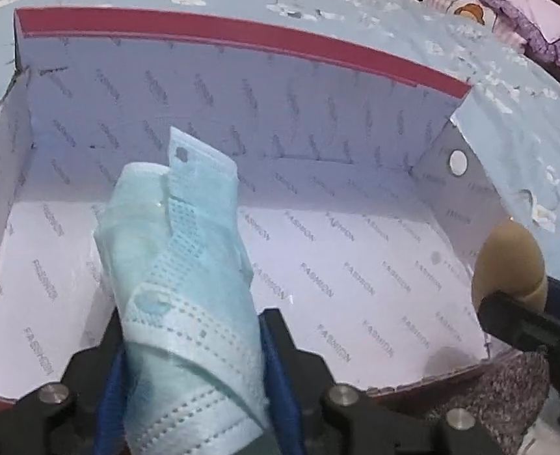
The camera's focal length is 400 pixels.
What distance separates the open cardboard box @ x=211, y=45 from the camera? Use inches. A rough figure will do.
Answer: 7
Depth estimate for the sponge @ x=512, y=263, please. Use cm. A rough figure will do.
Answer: 15
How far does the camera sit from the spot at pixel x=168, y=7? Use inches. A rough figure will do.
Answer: 18
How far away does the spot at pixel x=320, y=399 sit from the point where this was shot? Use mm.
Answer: 81
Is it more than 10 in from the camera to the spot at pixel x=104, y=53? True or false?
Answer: false
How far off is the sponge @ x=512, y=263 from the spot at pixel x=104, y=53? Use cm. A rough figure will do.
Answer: 22
